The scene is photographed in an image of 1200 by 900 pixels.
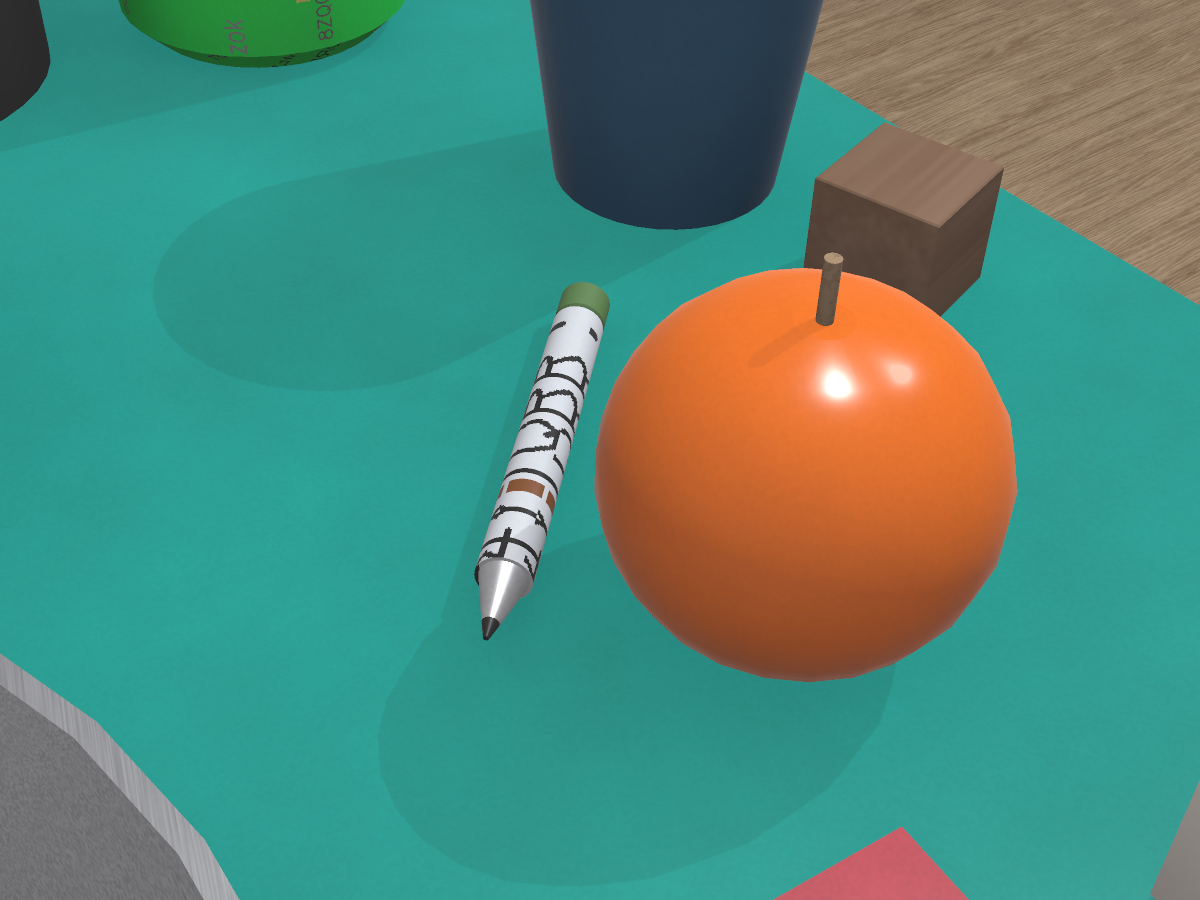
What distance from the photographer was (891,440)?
21.2 centimetres

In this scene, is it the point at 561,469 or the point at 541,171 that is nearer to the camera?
the point at 561,469

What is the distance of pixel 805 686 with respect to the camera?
24.7 centimetres

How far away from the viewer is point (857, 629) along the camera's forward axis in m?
0.219

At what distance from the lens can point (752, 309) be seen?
0.225 meters

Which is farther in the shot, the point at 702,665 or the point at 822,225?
the point at 822,225

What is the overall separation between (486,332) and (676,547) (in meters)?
0.101

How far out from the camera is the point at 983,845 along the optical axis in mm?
226

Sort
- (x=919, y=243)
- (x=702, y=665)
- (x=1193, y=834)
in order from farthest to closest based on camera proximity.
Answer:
(x=919, y=243) → (x=702, y=665) → (x=1193, y=834)

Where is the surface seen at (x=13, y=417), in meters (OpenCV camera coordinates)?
(-0.102, -0.006, 0.287)

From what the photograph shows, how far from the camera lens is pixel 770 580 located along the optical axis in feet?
0.703

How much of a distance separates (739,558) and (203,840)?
0.257ft

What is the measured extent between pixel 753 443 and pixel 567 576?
59mm

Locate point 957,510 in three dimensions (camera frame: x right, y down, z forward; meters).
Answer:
(0.047, 0.008, 0.216)

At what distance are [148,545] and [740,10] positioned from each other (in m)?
0.140

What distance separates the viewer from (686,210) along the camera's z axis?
0.332m

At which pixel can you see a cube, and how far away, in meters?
(906,215), 0.296 meters

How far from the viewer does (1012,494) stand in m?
0.230
